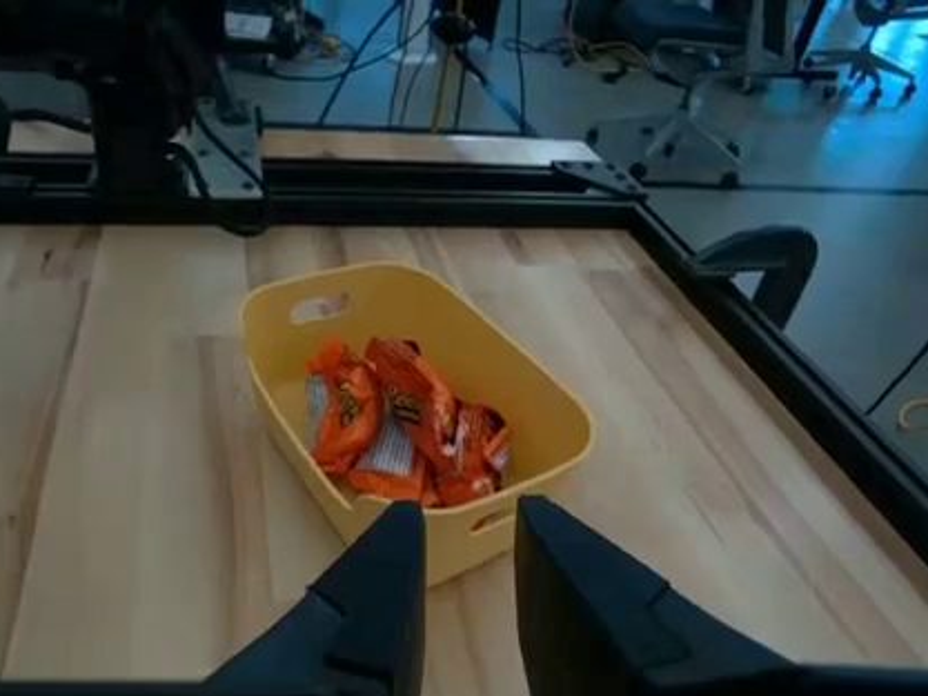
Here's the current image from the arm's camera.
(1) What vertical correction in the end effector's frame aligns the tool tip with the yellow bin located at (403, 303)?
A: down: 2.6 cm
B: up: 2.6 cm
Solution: A
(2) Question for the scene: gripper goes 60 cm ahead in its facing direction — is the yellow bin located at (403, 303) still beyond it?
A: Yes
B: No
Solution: B
